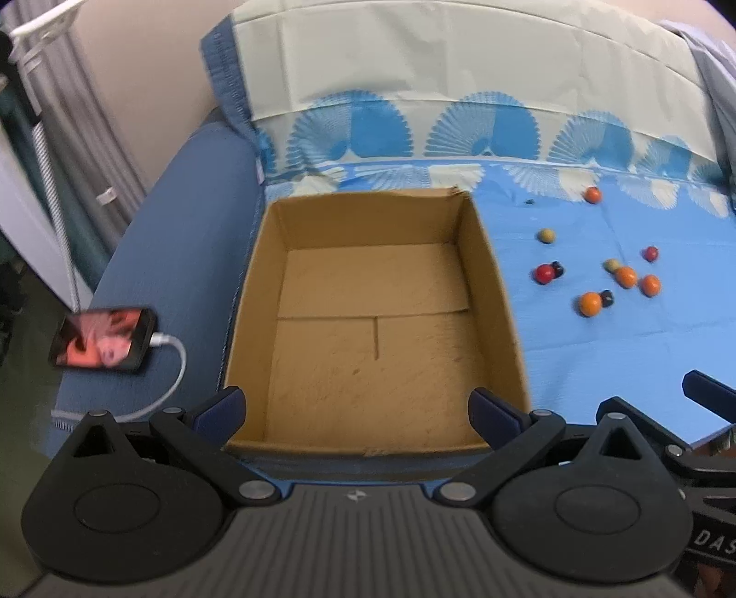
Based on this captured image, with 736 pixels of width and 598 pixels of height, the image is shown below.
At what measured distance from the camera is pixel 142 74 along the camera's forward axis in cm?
61.1

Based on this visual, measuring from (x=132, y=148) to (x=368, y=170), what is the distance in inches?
29.47

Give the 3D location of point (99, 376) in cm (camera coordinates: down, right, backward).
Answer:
(7.2, -27.6, -28.0)

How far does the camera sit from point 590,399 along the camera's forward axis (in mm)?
375

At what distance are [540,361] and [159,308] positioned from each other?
486 millimetres

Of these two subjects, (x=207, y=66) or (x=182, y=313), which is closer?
(x=182, y=313)

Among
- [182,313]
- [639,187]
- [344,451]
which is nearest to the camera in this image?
[344,451]

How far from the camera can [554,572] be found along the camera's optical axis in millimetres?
35

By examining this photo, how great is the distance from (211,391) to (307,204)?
0.28 m

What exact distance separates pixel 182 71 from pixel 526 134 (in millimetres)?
851

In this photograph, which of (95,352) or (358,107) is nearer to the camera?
(95,352)

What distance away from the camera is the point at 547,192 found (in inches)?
23.59

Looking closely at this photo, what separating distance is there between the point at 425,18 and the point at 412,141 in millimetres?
268

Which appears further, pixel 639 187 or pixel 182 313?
pixel 639 187

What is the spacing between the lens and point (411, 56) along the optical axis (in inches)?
20.34

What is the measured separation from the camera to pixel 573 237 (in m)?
0.53

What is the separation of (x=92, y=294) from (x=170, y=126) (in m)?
0.54

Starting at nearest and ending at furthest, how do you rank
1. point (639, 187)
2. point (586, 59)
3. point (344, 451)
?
1. point (344, 451)
2. point (586, 59)
3. point (639, 187)

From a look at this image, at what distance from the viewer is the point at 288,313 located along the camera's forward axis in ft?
1.52

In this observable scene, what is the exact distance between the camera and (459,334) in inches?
16.85

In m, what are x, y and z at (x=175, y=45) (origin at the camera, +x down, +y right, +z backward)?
(-0.656, -0.460, -0.568)

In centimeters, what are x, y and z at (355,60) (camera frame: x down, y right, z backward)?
(-46.6, -0.8, -52.2)

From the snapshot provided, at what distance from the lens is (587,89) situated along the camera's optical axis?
0.52m
